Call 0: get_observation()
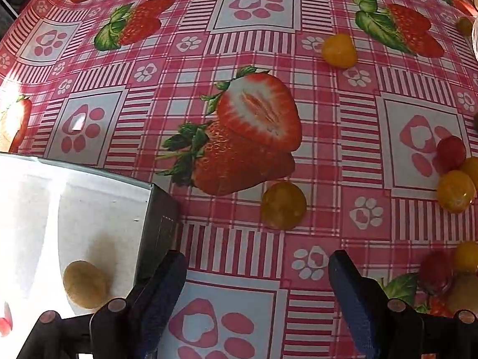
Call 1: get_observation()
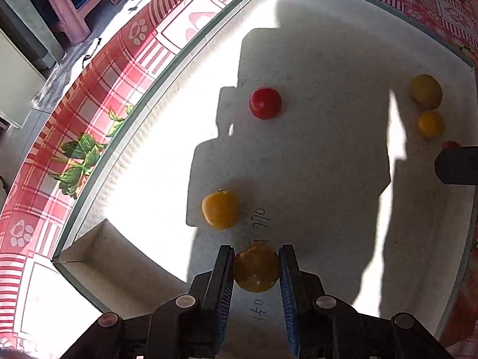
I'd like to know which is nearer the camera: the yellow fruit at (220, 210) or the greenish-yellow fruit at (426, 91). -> I'd say the yellow fruit.
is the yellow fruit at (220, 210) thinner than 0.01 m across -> No.
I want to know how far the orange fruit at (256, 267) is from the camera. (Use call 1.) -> 0.111 m from the camera.
